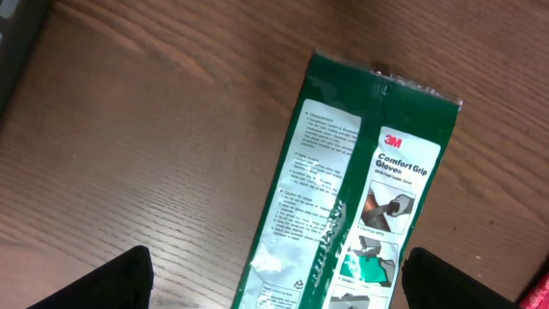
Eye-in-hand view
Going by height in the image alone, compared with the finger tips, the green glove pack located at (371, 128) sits higher.
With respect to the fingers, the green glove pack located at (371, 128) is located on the right.
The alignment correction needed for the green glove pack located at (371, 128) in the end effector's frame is 3.2 inches to the right and 0.9 inches down.
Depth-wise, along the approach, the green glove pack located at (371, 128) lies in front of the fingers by 6.9 inches.
